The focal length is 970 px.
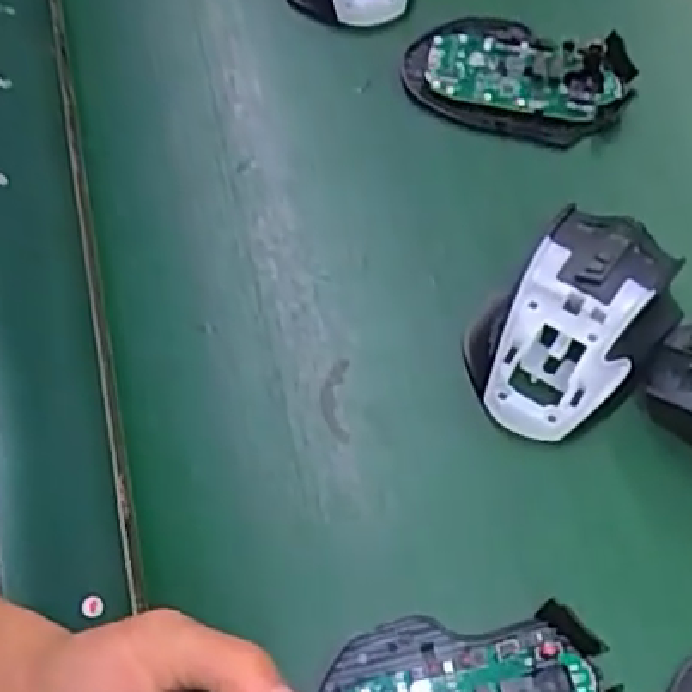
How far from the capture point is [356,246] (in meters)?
0.470

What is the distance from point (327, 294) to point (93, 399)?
11.3cm

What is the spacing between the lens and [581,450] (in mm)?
413

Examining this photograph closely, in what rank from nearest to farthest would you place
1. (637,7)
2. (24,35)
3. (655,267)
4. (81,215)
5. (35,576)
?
1. (35,576)
2. (655,267)
3. (81,215)
4. (24,35)
5. (637,7)

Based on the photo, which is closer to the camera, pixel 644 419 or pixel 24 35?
pixel 644 419

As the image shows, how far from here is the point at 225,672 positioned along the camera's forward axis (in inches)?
11.19

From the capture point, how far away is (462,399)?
0.415 m

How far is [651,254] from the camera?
437 mm

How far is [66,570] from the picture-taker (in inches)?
15.47

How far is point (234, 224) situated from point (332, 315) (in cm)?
6.7

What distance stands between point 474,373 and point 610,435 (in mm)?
66

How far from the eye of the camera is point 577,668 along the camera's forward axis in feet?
1.167

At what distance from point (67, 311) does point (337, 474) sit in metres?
0.148

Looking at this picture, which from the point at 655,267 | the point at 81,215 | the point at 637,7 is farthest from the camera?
the point at 637,7

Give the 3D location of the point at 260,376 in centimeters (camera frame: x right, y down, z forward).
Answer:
(-3.8, 1.4, 42.8)

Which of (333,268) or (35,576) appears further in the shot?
(333,268)

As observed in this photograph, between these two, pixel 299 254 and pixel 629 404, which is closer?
pixel 629 404

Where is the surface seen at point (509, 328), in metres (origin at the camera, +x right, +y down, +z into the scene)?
(0.069, -0.007, 0.407)

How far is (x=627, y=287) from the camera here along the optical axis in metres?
0.404

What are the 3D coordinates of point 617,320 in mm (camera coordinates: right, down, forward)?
(114, -11, 400)

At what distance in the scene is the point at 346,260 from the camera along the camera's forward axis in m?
0.461

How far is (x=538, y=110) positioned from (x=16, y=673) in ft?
1.152

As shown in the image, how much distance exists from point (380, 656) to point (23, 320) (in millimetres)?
222
